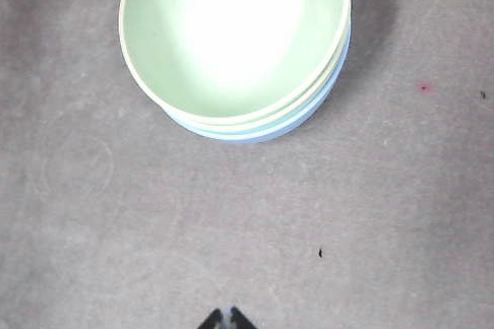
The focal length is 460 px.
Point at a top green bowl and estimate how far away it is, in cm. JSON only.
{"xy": [234, 54], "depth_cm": 35.2}
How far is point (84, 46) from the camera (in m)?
0.394
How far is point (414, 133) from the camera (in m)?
0.314
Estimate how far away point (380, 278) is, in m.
0.305
